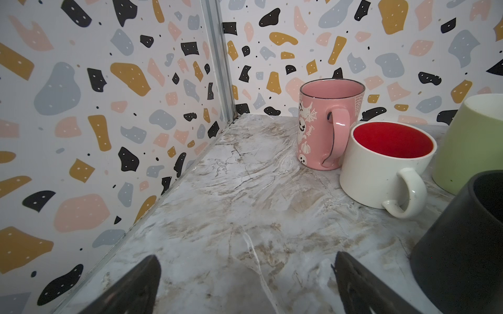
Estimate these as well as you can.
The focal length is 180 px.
To line the hand up with the pink mug at (327, 122), how far left or right, and how far up or down?

right: 10.6 cm; up: 2.7 cm

Would the hand remain short of the pink mug at (327, 122) following a 7.1 cm forward move along its axis?

yes

